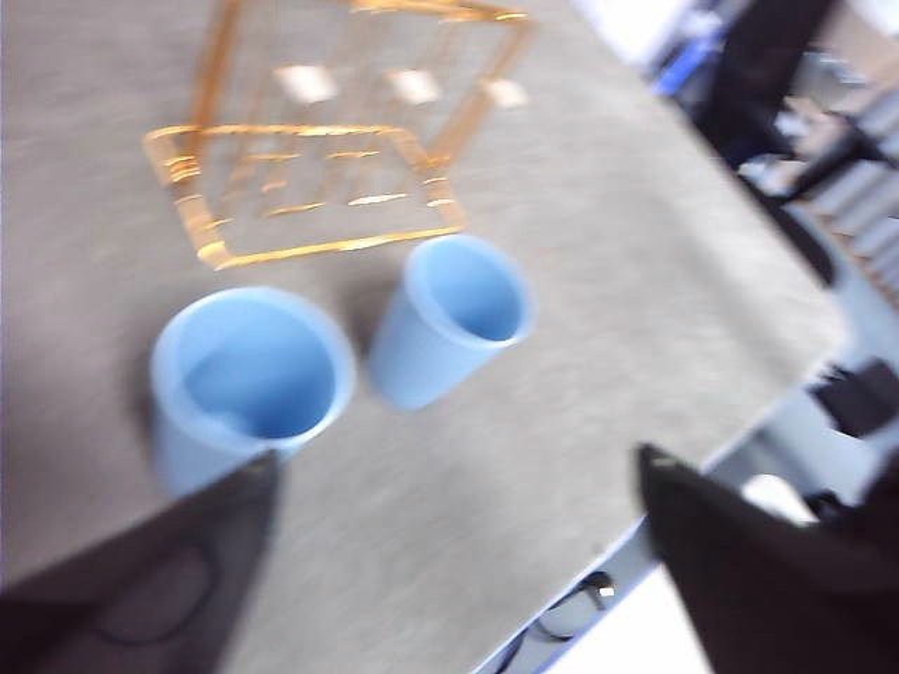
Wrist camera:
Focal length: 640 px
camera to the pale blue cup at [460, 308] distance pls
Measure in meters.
Roughly 0.439 m
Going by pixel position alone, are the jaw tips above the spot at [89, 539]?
Yes
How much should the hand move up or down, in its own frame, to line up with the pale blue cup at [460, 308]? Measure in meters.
0.063 m down
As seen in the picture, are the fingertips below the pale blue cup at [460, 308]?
Yes
